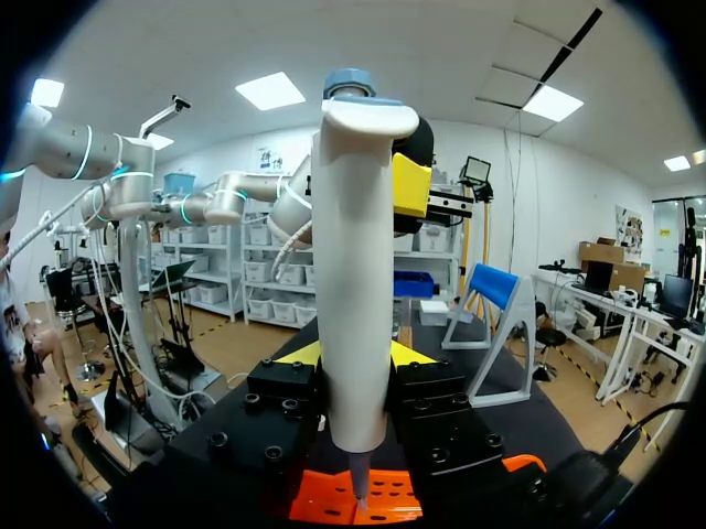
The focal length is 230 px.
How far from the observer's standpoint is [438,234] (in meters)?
2.05

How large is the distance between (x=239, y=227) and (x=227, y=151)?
1.38 m

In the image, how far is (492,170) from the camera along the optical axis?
238.9 centimetres

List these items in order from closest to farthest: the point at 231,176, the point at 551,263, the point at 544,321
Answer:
the point at 231,176
the point at 544,321
the point at 551,263

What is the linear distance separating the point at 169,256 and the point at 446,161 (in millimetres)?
4240

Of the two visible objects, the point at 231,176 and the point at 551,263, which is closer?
the point at 231,176

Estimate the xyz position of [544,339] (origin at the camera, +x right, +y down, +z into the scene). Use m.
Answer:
(1.493, 0.655, 1.331)

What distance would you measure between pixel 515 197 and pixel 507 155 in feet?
1.84

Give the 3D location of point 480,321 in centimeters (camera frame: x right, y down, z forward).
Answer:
(50.3, 25.9, 83.7)

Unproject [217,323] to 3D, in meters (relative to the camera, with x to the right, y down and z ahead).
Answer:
(-1.739, 0.810, 2.436)

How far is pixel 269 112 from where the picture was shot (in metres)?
2.40

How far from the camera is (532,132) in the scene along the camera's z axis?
2.15 metres

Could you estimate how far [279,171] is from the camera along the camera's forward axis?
2.88 m

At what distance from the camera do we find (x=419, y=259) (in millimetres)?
2666

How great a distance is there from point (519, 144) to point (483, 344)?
3000 mm

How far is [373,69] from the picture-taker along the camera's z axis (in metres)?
1.62

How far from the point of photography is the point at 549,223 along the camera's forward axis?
2.29 m

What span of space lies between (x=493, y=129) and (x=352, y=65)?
1986mm

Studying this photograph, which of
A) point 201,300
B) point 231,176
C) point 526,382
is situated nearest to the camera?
point 526,382

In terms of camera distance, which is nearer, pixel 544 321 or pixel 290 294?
pixel 544 321

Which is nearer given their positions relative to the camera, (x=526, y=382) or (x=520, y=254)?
(x=526, y=382)

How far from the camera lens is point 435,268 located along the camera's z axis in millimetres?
2631

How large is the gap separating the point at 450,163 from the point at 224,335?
328.1cm
